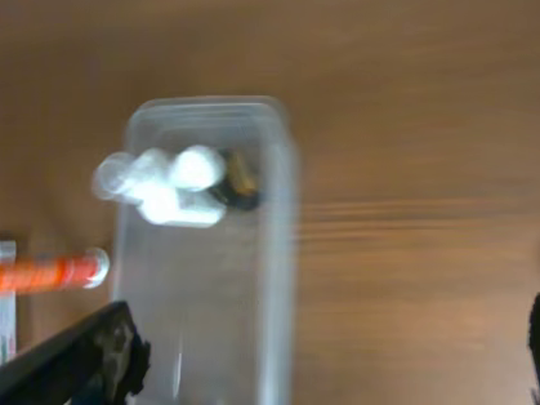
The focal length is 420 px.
The gripper tips — how far from the container at (204, 280)? (Unit: inches)
13.9 in
